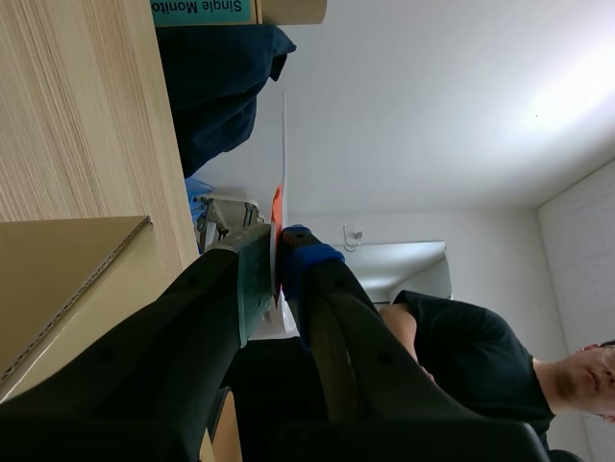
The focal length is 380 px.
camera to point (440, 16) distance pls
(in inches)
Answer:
41.6
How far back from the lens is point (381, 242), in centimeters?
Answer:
250.7
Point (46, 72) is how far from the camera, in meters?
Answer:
0.242
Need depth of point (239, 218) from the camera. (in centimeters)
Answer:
234.6
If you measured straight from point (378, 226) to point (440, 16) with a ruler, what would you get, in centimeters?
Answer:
159.1
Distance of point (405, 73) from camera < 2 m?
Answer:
yes
